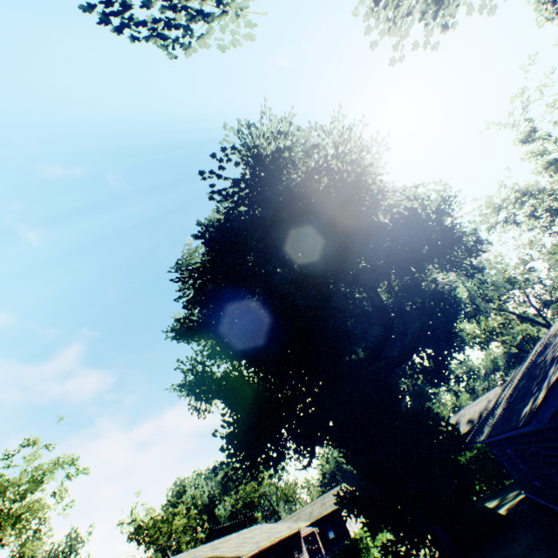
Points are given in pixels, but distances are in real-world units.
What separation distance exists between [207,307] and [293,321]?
26.0 ft

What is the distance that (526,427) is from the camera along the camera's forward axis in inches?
205

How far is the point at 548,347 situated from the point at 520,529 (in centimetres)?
1086

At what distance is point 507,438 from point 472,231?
43.6 ft

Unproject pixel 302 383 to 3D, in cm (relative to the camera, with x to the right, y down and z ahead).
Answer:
(169, 736, 1970)

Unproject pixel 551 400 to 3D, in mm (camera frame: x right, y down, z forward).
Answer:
(4765, 2127, 4879)

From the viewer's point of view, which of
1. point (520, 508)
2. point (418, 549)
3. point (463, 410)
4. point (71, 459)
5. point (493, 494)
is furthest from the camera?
point (463, 410)

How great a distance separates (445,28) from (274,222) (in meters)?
10.5

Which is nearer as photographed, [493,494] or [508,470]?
[508,470]

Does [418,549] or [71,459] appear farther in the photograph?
[71,459]

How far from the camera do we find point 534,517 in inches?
538

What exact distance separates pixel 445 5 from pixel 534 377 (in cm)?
1211

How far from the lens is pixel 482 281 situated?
62.1ft

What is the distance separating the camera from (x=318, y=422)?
17.0 metres

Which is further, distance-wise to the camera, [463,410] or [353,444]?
[463,410]

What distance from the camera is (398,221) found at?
18.5 meters

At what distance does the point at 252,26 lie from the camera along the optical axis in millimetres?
7312

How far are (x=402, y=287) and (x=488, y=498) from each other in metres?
18.2

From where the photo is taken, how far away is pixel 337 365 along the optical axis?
1909 cm

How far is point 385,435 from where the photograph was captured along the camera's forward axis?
55.3 ft

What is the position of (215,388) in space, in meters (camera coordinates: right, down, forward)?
(-5.65, 9.77, 24.92)

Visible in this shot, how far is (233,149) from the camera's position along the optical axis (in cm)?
1334

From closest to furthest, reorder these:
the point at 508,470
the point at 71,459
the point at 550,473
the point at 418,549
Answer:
the point at 550,473 < the point at 418,549 < the point at 508,470 < the point at 71,459
